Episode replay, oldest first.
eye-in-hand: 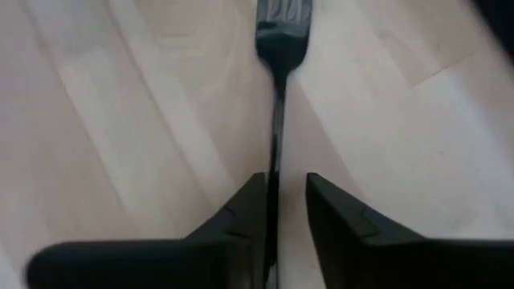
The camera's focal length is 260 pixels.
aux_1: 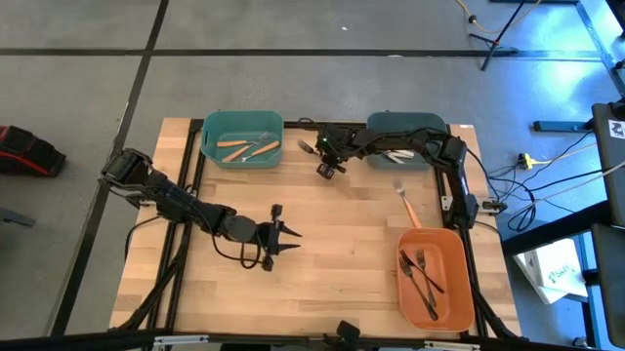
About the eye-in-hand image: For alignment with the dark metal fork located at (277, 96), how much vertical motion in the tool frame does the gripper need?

34 mm up.

